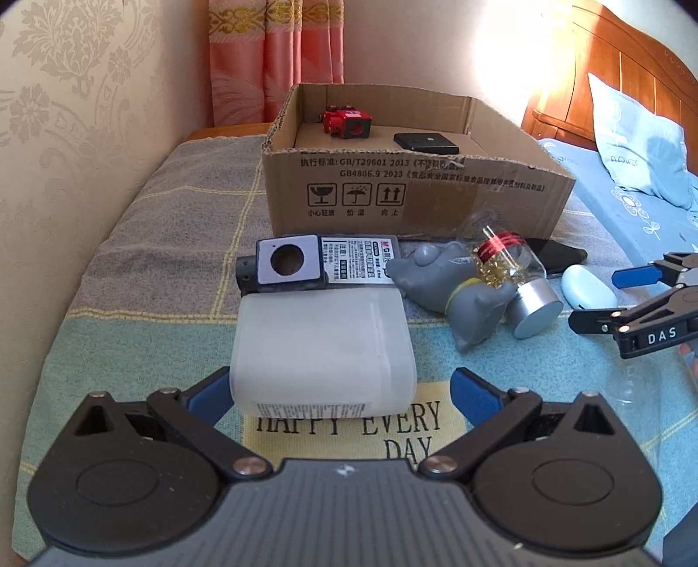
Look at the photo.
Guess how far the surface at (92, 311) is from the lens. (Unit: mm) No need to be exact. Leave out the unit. 189
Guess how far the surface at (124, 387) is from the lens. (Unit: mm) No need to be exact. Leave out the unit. 159
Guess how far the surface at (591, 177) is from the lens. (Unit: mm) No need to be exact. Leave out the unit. 695
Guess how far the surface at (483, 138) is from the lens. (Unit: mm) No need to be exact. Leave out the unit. 369
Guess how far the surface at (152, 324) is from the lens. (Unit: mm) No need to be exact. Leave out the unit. 191
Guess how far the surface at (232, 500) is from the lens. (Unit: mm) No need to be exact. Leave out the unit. 48
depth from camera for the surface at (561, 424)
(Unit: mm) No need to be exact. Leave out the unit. 66
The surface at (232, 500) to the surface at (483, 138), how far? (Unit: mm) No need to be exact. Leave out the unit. 451
